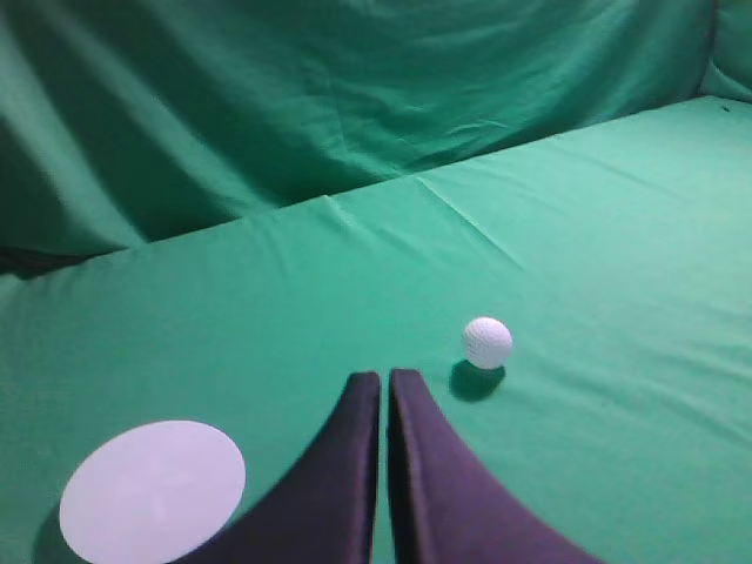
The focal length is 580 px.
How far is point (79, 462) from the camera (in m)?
0.430
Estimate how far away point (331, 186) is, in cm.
82.2
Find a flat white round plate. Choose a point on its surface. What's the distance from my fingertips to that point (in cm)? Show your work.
Where the fingertips would meet: pixel (386, 414), depth ~ 12.0 cm
Flat white round plate: pixel (154, 489), depth ~ 39.1 cm
Forward = object depth - fingertip depth = 39.1 - 12.0 = 27.1 cm
Right of the fingertips ~ -15.1 cm
Down from the fingertips ~ 12.1 cm
Total distance = sqrt(forward**2 + right**2 + down**2) = sqrt(27.1**2 + (-15.1)**2 + 12.1**2) = 33.3 cm
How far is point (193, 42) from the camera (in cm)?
67.4
